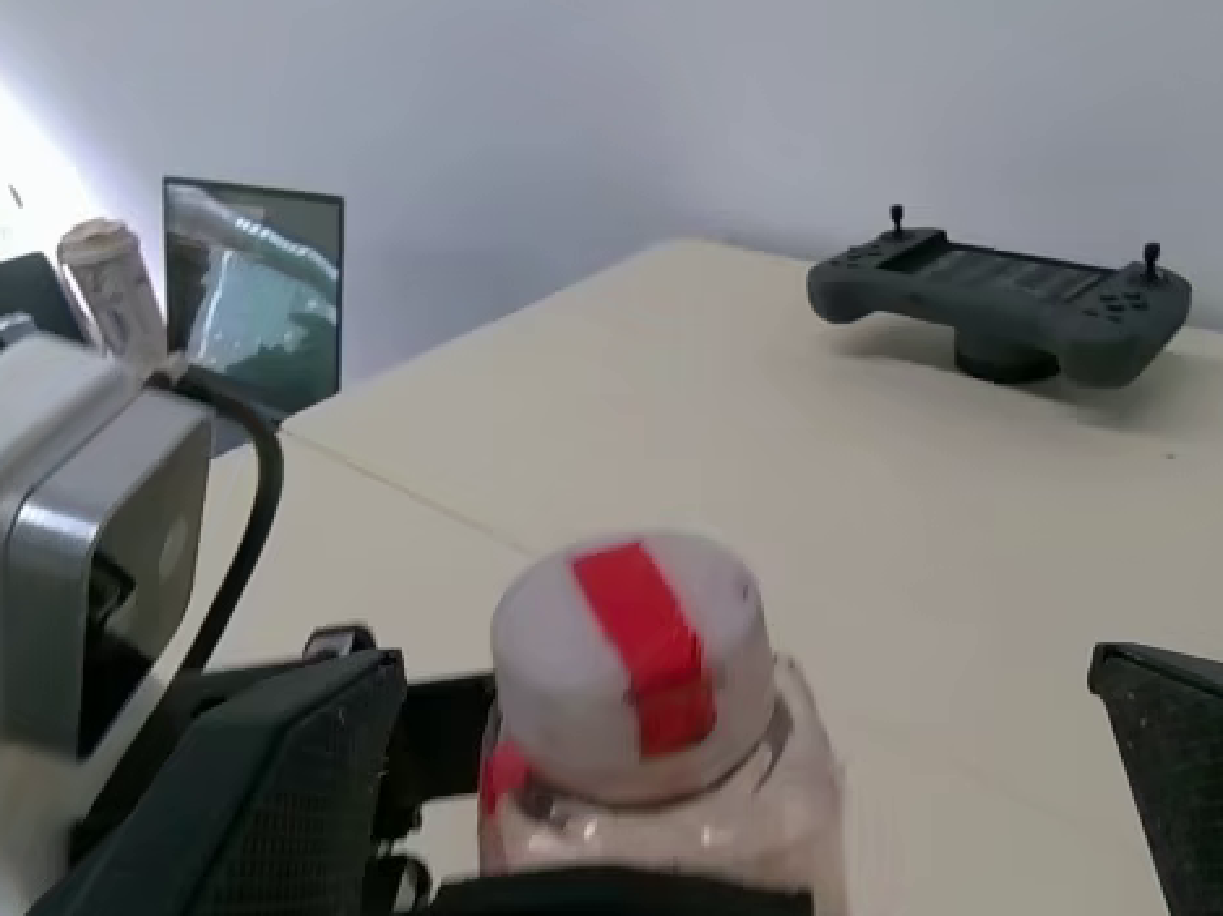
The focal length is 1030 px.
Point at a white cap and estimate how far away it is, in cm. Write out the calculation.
Location: (634, 661)
Edge pixels: (499, 686), (771, 650)
Size in pixels = √((771 - 499)² + (686 - 650)²) = 274 px
Actual size ≈ 3.4 cm
Distance = focal length · actual size / size in pixels = 1030 · 3.4 / 274 = 12.8 cm
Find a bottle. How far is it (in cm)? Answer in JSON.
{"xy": [655, 739], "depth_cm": 12.3}
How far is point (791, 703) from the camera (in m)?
0.136
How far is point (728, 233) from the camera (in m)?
0.822
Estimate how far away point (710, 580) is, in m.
0.128
